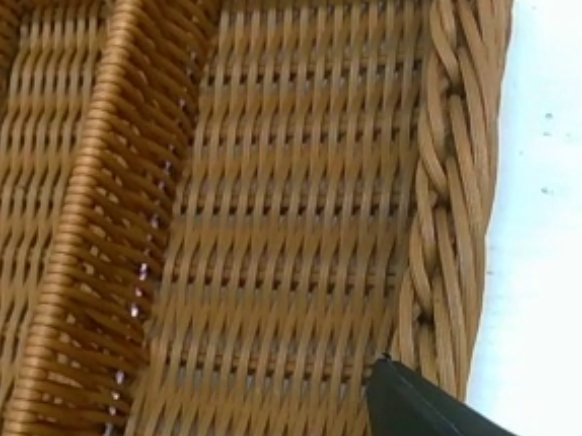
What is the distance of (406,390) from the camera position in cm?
12.6

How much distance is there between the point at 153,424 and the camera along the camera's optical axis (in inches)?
9.34

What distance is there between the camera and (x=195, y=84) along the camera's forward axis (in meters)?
0.269

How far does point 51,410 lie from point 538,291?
0.137 meters

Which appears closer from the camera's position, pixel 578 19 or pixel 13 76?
pixel 578 19

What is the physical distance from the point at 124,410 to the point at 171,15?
124 millimetres

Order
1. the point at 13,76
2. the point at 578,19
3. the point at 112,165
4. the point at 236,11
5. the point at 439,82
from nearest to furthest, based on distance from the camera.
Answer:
the point at 439,82, the point at 112,165, the point at 578,19, the point at 236,11, the point at 13,76

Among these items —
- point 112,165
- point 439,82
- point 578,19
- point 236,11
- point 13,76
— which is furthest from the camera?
point 13,76

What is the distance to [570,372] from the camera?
21.8cm

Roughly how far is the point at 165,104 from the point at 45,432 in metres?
0.107

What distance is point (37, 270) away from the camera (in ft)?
0.886

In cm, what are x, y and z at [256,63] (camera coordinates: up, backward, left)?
(5.1, -27.1, 1.2)

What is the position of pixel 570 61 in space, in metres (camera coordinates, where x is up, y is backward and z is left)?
(0.046, -0.249, -0.082)

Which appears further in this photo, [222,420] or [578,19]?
[578,19]

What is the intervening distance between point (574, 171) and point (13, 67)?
20.3 cm

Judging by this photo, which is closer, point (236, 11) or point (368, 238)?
point (368, 238)

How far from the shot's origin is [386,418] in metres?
0.136

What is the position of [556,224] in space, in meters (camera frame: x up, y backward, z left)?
(-0.002, -0.233, -0.074)

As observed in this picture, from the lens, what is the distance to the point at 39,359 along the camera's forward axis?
19.8cm

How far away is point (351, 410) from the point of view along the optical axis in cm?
22.3

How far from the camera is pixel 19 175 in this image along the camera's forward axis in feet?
0.938

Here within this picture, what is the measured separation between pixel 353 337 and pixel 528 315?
0.158ft

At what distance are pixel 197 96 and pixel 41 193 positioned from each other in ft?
0.218
